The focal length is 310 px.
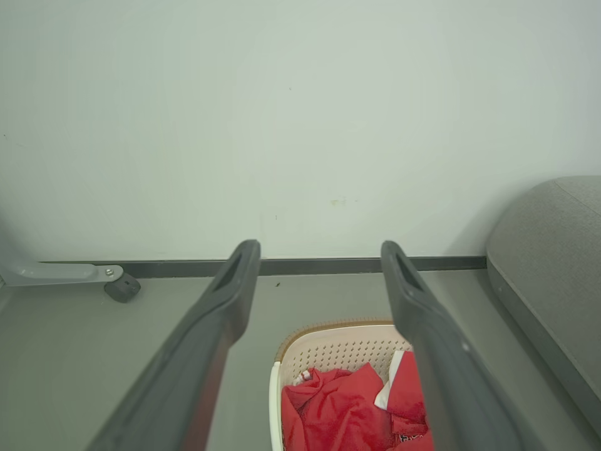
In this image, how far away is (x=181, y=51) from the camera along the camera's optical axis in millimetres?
449

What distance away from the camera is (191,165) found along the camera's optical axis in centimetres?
55.0

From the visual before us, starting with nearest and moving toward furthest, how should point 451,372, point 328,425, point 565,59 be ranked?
point 451,372 → point 328,425 → point 565,59

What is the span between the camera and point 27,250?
61.5cm

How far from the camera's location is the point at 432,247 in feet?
2.407

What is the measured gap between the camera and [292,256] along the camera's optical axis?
0.703 meters

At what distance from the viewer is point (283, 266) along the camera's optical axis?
2.338ft

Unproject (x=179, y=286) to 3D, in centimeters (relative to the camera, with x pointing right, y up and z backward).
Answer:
(-26.7, -13.6, -67.7)

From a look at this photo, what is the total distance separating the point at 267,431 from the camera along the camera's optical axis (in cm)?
45.6

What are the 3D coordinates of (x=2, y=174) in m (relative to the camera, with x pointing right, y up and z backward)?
(-0.510, 0.088, -0.523)

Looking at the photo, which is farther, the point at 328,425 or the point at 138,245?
the point at 138,245

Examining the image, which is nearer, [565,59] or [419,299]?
[419,299]

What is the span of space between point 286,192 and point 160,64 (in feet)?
0.946

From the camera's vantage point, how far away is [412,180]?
2.013ft

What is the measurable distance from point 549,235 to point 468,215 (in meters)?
0.178

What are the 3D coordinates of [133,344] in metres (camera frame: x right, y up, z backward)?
(-0.310, -0.221, -0.560)

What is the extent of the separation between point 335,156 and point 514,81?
0.343 meters

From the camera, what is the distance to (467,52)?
0.479 metres

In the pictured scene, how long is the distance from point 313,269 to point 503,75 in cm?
54.0

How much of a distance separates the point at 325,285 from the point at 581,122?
2.091 feet

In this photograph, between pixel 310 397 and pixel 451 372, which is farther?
pixel 310 397

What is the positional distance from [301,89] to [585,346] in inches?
25.00

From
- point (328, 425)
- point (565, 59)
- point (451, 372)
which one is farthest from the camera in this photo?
point (565, 59)
